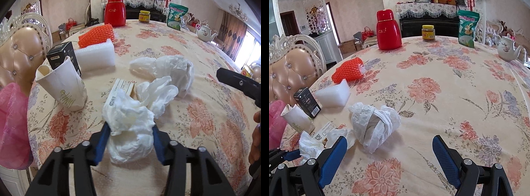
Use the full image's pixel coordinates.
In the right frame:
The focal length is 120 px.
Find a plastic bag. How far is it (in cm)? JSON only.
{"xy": [375, 125], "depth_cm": 18.1}
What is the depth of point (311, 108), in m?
0.277
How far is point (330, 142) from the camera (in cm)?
18.3
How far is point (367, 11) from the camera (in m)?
2.862
